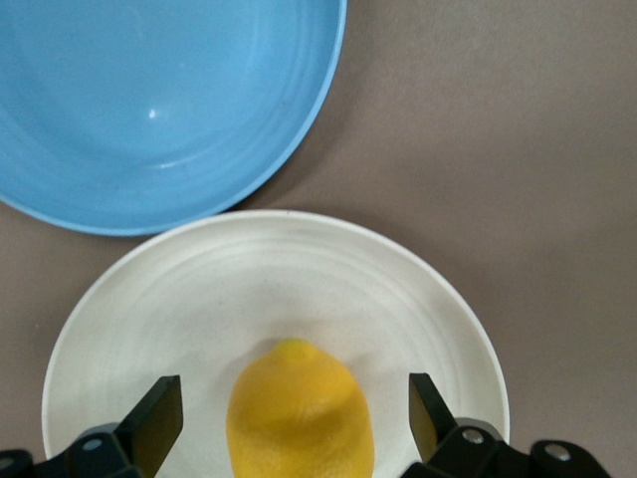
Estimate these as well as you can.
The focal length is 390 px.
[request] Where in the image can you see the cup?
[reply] No cup in view, so I can't say.
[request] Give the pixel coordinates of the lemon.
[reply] (299, 413)
